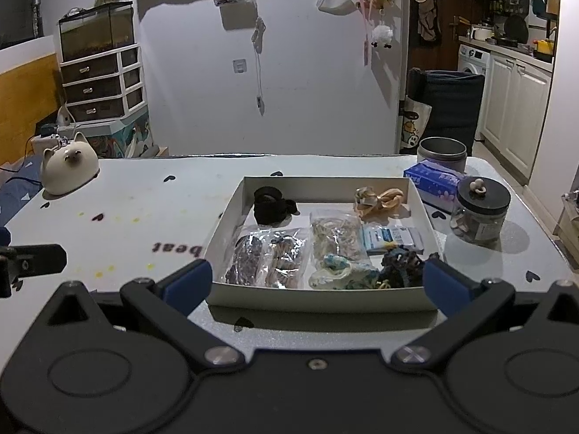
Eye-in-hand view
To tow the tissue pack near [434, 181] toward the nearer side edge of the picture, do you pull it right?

yes

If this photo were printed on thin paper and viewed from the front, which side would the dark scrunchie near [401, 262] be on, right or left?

right

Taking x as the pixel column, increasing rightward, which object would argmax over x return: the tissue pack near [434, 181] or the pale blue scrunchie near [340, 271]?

the tissue pack

